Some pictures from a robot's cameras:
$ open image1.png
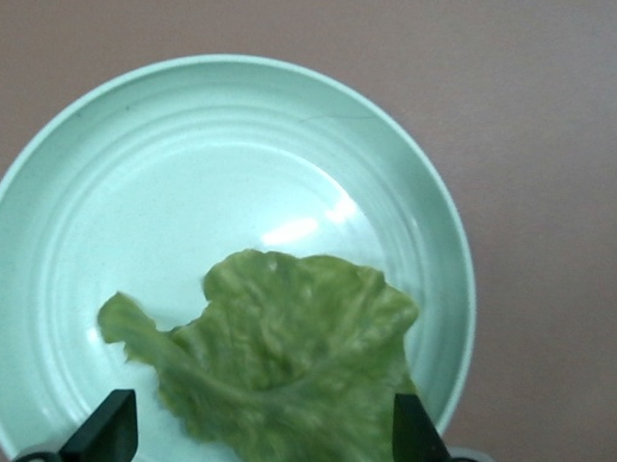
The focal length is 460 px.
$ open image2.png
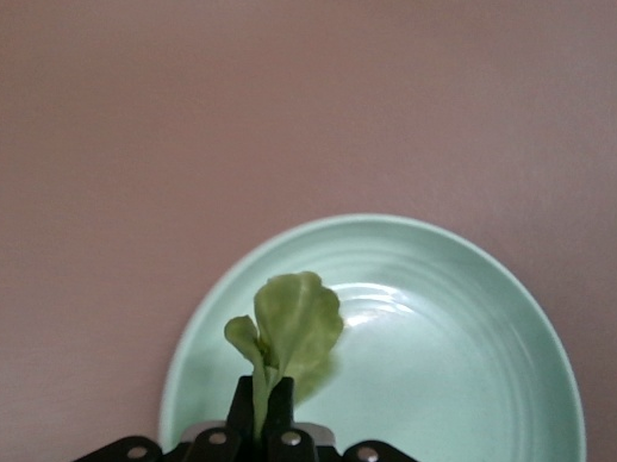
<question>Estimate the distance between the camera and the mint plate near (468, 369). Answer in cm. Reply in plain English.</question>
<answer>Its depth is about 23.2 centimetres.</answer>
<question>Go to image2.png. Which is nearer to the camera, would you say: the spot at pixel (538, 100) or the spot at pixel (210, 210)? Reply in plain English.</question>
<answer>The spot at pixel (210, 210) is closest.</answer>
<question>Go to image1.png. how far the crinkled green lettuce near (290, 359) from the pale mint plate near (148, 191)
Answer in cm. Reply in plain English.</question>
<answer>Looks like 9.5 centimetres.</answer>
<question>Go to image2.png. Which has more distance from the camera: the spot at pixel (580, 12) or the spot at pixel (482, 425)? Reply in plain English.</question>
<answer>The spot at pixel (580, 12) sits farther back.</answer>
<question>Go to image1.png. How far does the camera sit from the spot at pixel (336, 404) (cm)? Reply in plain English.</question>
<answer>Looks like 18.4 centimetres.</answer>
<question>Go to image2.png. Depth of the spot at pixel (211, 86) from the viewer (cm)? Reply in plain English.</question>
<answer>Approximately 26.3 centimetres.</answer>
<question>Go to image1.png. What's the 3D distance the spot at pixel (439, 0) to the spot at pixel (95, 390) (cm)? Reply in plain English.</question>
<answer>They're about 26.2 centimetres apart.</answer>
